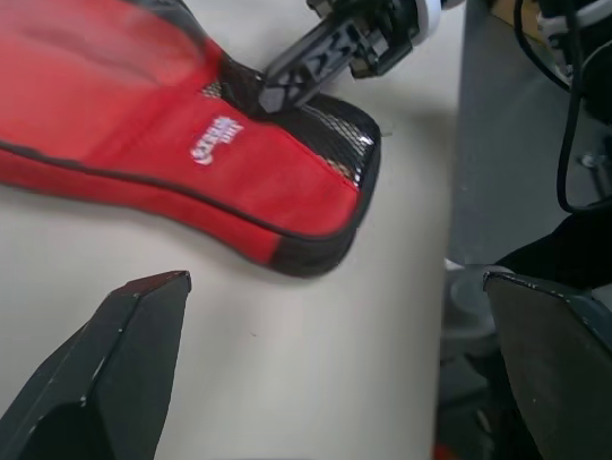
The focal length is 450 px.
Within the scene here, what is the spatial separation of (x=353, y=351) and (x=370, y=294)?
0.113 ft

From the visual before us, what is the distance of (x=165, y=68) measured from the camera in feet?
0.796

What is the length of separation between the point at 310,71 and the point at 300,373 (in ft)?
0.507

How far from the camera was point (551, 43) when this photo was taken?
283mm

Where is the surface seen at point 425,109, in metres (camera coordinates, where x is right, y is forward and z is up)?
(0.090, 0.340, 0.091)

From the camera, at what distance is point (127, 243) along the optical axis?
19.1 cm

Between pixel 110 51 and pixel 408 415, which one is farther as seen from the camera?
pixel 110 51

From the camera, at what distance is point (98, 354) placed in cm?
6.3

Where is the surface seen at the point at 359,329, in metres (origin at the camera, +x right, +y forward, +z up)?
(0.025, 0.209, -0.047)

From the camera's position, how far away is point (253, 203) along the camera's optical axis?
0.202 metres

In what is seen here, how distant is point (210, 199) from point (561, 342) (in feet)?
0.500

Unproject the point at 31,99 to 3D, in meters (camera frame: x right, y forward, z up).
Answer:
(-0.125, 0.202, 0.060)

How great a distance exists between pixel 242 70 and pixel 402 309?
0.514ft

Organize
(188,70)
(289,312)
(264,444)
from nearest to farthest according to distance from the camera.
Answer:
(264,444) < (289,312) < (188,70)

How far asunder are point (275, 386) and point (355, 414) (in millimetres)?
37

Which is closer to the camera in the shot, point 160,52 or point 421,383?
point 421,383

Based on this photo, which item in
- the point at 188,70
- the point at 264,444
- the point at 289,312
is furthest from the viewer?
the point at 188,70

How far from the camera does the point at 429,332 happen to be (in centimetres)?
22.3

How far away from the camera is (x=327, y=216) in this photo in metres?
0.210

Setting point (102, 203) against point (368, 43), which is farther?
point (368, 43)

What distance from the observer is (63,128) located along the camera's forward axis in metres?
0.197

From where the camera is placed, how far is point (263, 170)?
217mm

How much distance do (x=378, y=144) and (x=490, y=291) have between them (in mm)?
161
